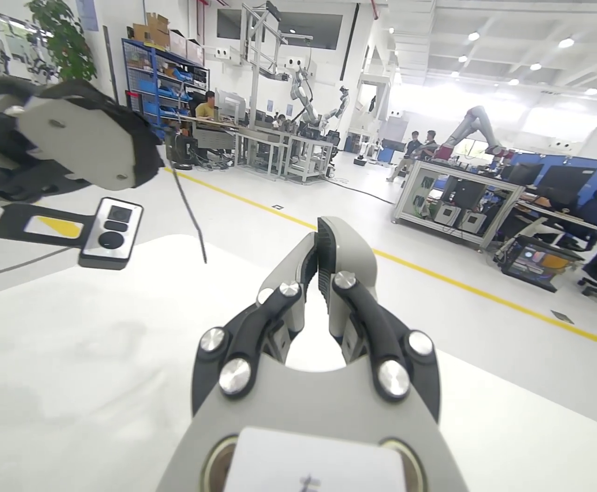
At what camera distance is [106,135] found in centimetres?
12.0

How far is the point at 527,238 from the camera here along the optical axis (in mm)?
2294

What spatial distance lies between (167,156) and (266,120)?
5.914 ft

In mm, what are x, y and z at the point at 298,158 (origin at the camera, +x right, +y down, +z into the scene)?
(-345, -1401, 4035)

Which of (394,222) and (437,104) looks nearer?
(394,222)

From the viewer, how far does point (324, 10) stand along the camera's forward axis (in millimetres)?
5161

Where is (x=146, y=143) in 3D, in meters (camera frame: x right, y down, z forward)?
(-0.110, -0.056, 0.134)

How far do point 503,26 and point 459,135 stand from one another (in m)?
3.251

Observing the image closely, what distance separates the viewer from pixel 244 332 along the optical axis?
2.51 inches

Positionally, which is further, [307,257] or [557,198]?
[557,198]

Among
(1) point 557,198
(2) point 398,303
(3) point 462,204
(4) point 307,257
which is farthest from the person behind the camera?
(3) point 462,204

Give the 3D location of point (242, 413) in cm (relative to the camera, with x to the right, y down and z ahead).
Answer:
(-1.7, 4.3, 4.9)

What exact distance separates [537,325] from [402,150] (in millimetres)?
5413

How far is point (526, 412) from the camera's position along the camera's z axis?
1.034 feet

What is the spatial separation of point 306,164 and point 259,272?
11.898ft

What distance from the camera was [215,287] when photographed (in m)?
0.410

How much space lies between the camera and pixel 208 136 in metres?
3.500

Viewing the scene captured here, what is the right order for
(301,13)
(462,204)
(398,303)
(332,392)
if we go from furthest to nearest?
(301,13)
(462,204)
(398,303)
(332,392)

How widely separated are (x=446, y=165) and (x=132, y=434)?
3.340 m

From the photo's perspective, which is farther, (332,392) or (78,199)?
(78,199)

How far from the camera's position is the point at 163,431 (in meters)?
0.216

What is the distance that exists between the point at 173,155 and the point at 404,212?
3.675 m

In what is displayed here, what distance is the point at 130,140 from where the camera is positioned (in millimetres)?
128
